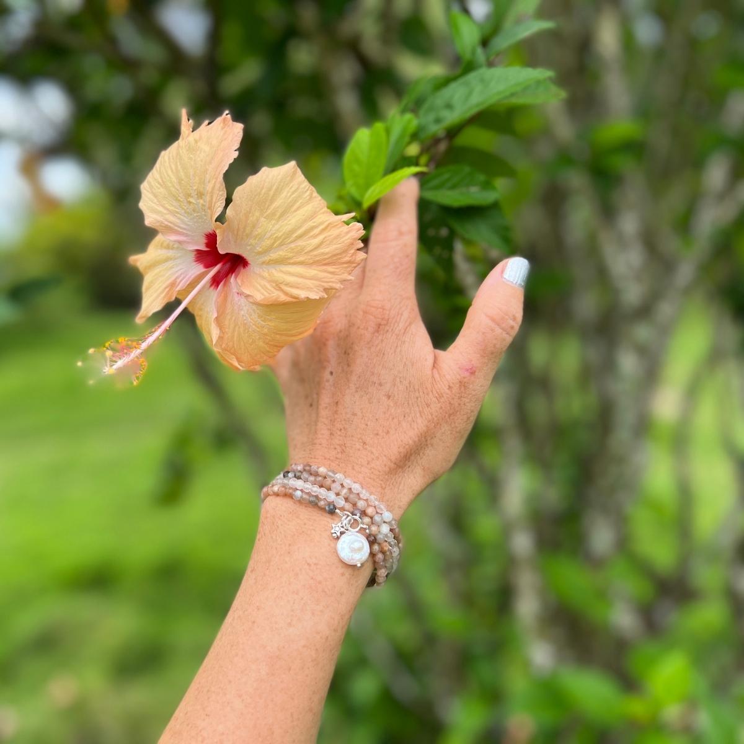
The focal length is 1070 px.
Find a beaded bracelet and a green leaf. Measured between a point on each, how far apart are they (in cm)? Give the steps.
Beaded bracelet: pixel (350, 513), depth ~ 49.3 cm
Green leaf: pixel (473, 95), depth ~ 51.6 cm
Offset across the image ~ 20.6 cm
Depth offset = 51.6 - 49.3 = 2.3 cm
Total distance = sqrt(offset across the image**2 + depth offset**2) = sqrt(20.6**2 + 2.3**2) = 20.7 cm
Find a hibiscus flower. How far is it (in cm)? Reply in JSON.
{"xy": [235, 253], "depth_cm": 48.9}
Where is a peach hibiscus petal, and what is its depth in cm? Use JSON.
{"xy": [287, 238], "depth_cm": 46.8}
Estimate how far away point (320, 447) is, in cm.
51.4
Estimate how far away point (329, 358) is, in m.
0.524
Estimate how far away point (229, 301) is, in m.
0.487
